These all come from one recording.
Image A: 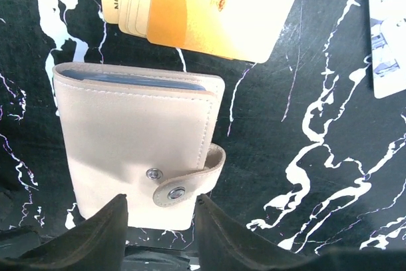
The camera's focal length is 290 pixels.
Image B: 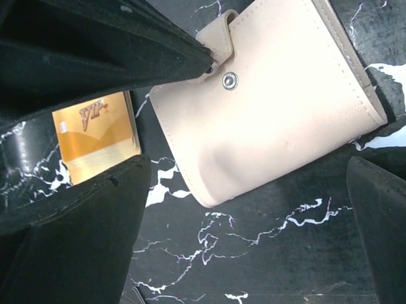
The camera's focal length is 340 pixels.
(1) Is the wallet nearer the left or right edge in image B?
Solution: right
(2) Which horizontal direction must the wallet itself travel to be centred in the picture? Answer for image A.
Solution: right
